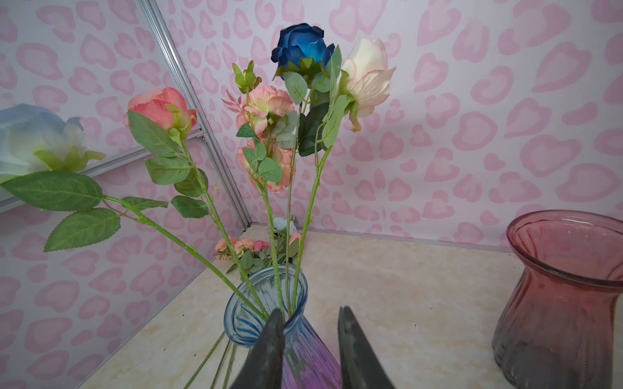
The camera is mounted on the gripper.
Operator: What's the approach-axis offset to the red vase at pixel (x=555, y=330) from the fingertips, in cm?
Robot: The remaining forward travel before the fingers are even with the red vase at pixel (x=555, y=330) is 7.8cm.
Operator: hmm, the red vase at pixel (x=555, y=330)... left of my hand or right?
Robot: With respect to the fingers, the red vase at pixel (x=555, y=330) is located on the right.
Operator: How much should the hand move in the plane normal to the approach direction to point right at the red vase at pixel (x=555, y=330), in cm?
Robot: Aligning the claw with the red vase at pixel (x=555, y=330) in gripper coordinates takes 25.8cm to the right and 13.1cm down.
